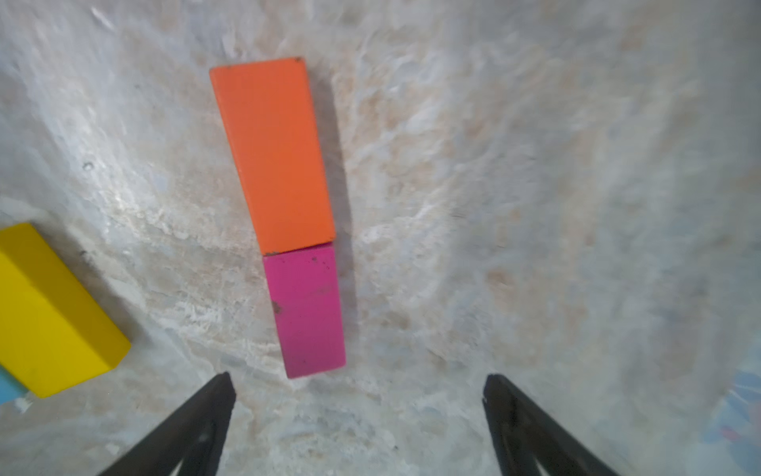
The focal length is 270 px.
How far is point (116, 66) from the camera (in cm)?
8.9
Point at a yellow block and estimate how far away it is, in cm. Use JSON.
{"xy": [62, 342], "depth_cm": 10.0}
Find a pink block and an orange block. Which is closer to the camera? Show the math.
Pink block: pixel (302, 278), depth ≈ 11.4 cm
Orange block: pixel (262, 91), depth ≈ 8.9 cm
Compare the depths: 8.9 < 11.4
Answer: orange block
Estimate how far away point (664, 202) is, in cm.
17.4
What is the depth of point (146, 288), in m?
0.115
